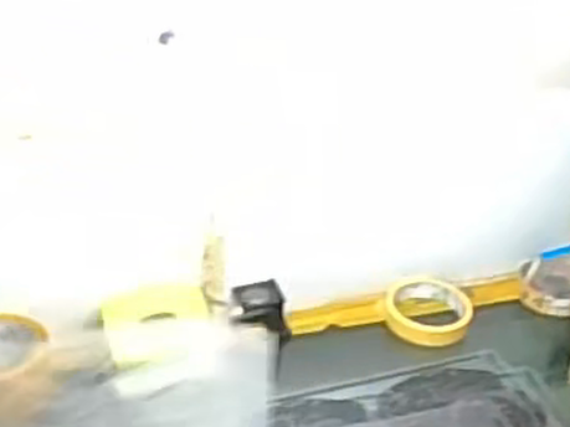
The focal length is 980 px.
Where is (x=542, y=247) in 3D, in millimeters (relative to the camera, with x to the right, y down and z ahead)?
(302, 40, 1135)

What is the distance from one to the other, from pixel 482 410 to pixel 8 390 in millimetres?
436

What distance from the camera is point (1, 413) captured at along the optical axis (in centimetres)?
82.0

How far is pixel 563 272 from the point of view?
1135mm

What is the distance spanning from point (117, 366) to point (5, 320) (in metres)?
0.12

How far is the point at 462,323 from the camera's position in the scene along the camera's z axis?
107.1cm

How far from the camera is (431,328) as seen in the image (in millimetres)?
1069

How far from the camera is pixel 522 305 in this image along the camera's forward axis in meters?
1.10

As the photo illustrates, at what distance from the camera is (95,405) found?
81.8 centimetres

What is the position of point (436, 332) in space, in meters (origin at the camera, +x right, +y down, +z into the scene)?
(0.167, 0.130, 1.067)

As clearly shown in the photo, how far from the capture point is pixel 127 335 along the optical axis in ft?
3.06

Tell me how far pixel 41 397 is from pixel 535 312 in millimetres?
560

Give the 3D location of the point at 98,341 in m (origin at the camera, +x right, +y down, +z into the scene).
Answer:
(-0.171, 0.119, 0.918)

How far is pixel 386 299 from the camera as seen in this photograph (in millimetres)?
1071

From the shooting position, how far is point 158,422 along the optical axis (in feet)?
2.57
